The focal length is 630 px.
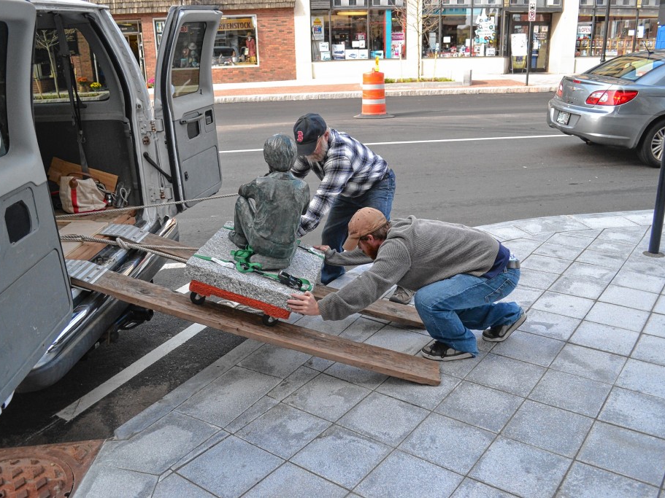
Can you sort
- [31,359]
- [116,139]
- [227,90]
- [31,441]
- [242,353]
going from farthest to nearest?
[227,90]
[116,139]
[242,353]
[31,441]
[31,359]

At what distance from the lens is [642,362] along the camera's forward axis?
4013 millimetres

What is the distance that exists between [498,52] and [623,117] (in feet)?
56.5

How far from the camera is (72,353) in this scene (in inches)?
134

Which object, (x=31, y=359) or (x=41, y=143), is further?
(x=41, y=143)

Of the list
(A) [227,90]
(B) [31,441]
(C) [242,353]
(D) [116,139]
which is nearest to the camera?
(B) [31,441]

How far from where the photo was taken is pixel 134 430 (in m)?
3.50

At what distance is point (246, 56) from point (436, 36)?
24.7 feet

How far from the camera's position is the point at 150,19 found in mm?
23434

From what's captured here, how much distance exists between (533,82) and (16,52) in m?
21.4

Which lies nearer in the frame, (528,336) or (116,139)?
(528,336)

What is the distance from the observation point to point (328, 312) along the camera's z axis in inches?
147

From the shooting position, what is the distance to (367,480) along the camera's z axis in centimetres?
304

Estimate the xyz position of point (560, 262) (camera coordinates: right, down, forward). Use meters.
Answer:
(2.05, 0.12, 5.68)

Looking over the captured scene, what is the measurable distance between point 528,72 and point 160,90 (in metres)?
20.6

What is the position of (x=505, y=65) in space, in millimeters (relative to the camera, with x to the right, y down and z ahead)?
(6945, -7356, 25382)

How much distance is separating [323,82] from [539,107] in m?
9.96

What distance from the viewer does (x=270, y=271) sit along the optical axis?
3.88 m

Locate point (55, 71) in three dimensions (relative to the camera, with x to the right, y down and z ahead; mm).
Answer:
(-2336, -1500, 5295)

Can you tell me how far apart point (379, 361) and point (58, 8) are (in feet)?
9.91

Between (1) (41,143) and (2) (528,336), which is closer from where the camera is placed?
(2) (528,336)

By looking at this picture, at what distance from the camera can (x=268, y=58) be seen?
24.3 m

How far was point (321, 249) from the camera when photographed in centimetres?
453
